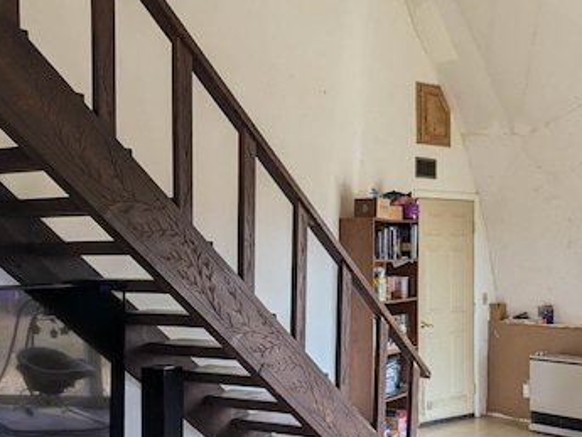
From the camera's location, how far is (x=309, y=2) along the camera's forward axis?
5.43m

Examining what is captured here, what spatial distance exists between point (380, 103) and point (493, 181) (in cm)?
139

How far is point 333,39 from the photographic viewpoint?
564 centimetres

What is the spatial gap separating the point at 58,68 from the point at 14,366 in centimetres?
160

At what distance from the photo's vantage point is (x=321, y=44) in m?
5.53

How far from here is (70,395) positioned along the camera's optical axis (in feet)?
10.7

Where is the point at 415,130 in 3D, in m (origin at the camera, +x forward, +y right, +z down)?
(6.69, 1.06, -0.74)

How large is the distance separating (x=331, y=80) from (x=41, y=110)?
124 inches

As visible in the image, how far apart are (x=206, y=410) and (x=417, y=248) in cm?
267

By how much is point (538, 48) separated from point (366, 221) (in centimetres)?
182

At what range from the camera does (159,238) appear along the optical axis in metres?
3.11

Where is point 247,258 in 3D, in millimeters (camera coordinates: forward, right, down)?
(3513, -195, 183)

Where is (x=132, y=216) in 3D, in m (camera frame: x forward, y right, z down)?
(3.01, -0.60, 0.00)

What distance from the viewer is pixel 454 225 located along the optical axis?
7035mm

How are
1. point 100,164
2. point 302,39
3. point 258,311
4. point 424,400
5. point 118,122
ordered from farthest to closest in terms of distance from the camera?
point 424,400 > point 302,39 > point 118,122 > point 258,311 > point 100,164

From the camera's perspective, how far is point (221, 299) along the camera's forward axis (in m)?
3.37

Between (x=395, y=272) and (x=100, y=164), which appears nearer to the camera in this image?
(x=100, y=164)

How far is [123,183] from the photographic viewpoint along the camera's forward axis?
118 inches

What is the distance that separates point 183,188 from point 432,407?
14.5ft

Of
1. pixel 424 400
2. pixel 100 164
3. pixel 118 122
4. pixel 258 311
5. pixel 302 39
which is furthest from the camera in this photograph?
pixel 424 400

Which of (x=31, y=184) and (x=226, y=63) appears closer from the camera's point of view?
(x=31, y=184)

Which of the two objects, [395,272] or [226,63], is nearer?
[226,63]

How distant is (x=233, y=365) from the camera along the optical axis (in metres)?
4.40
